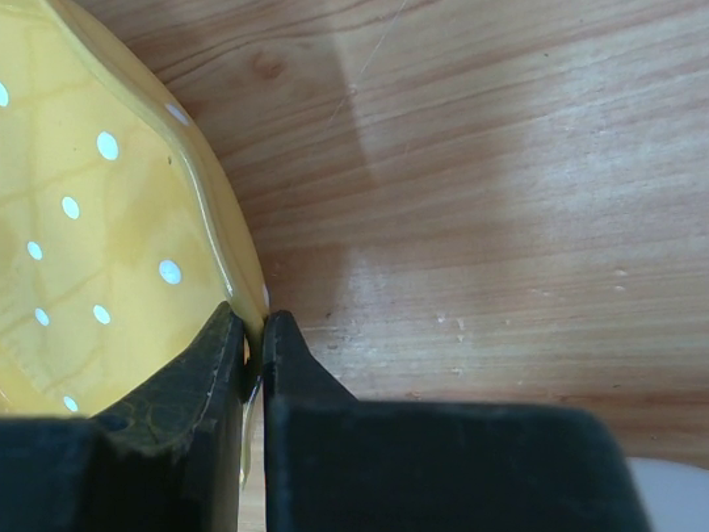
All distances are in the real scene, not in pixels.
the spot at (431, 298) to the spot at (25, 15) straight line	137 millimeters.
depth at the spot at (229, 359)	102 millimeters.
range to the spot at (542, 171)	149 millimeters.
measured depth of the spot at (658, 470)	162 millimeters.
the spot at (449, 386) camera depth	182 millimeters.
the spot at (194, 76) observed depth	158 millimeters.
the spot at (431, 298) depth value	171 millimeters.
